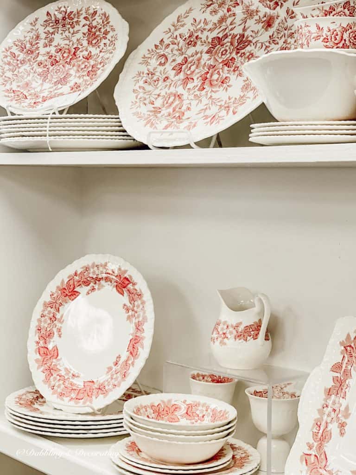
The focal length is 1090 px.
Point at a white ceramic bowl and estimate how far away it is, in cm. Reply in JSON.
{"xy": [177, 437], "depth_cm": 149.4}
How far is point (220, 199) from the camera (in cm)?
174.7
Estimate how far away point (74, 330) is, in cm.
180.1
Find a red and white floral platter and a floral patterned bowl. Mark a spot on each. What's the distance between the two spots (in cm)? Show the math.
Red and white floral platter: at (90, 333), depth ≈ 178.7 cm
Floral patterned bowl: at (180, 411), depth ≈ 160.5 cm
Offset across the image ≈ 17.7 cm
Depth offset = 178.7 − 160.5 = 18.2 cm
Total distance = √(offset across the image² + depth offset²) = √(17.7² + 18.2²) = 25.4 cm
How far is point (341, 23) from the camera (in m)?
1.410
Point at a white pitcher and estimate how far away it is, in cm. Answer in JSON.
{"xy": [242, 330], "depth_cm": 161.2}
